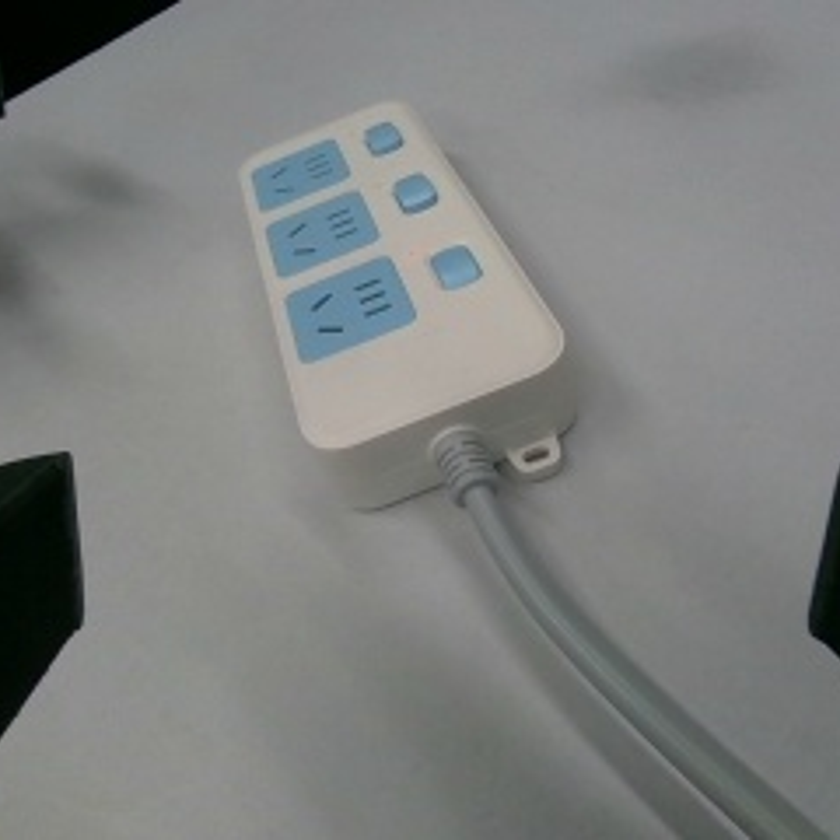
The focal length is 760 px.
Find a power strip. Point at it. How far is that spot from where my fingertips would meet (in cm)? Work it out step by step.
Where the fingertips would meet: at (426, 464), depth: about 11.2 cm
Power strip: at (414, 327), depth: about 20.4 cm
Forward = object depth - fingertip depth = 20.4 - 11.2 = 9.2 cm
Right of the fingertips: about 0.4 cm
Down from the fingertips: about -3.1 cm
Total distance = sqrt(forward^2 + right^2 + down^2) = sqrt(9.2^2 + 0.4^2 + (-3.1)^2) = 9.7 cm
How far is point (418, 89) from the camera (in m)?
0.356
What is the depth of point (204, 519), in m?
0.223
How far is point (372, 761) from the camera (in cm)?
16.4
